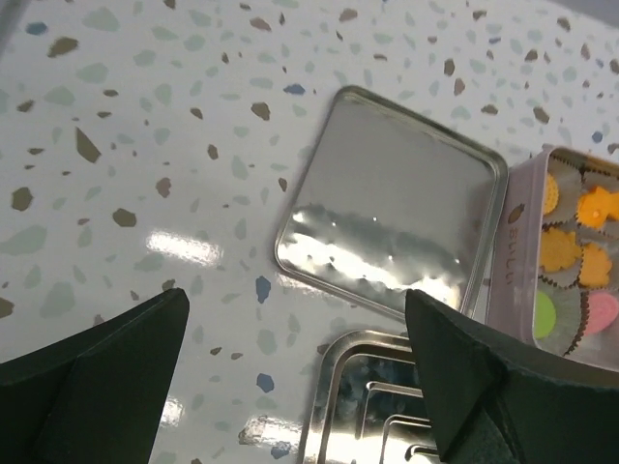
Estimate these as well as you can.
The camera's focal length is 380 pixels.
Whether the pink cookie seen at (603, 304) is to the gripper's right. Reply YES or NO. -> YES
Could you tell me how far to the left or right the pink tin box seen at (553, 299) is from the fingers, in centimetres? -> 22.3 centimetres right
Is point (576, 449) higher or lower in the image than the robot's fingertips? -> lower
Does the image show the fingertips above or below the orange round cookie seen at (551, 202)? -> below
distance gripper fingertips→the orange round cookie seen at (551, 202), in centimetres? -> ~31.5 centimetres
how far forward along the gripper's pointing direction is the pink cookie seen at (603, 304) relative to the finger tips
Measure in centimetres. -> ~9.3 centimetres
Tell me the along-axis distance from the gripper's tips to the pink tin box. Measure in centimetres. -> ~9.9 centimetres
